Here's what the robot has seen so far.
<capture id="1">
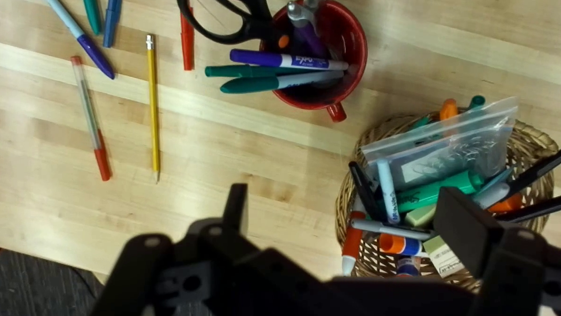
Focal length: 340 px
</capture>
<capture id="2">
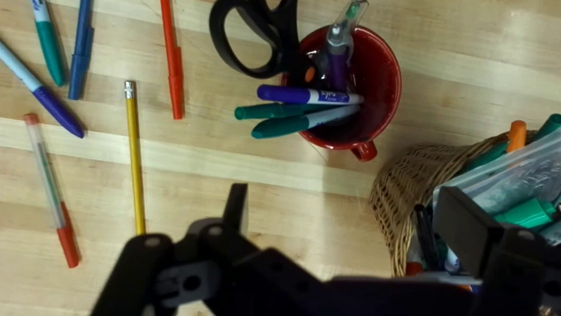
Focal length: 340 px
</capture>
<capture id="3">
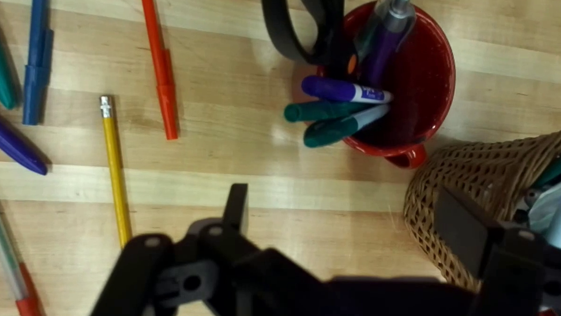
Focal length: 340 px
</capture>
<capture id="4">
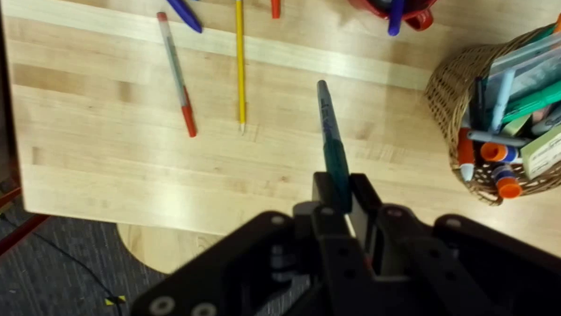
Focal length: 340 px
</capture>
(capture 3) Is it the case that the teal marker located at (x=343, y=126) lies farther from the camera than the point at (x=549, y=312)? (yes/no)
No.
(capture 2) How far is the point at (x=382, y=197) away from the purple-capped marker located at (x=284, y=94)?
15.9 centimeters.
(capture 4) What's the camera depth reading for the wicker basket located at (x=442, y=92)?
39.3 centimeters.
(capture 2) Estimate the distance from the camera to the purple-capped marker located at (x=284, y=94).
22.7 centimeters.
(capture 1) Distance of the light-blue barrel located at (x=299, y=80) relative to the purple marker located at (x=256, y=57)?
5.0 centimeters.
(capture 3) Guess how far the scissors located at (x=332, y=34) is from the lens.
15.8 centimeters.
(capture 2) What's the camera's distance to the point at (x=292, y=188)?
34.8 centimeters.
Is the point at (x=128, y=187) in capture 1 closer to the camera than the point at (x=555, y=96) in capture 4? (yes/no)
No.
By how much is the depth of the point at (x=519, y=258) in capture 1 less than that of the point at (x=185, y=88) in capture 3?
16.0 centimeters.
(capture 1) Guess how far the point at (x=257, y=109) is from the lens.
39.1 centimeters.
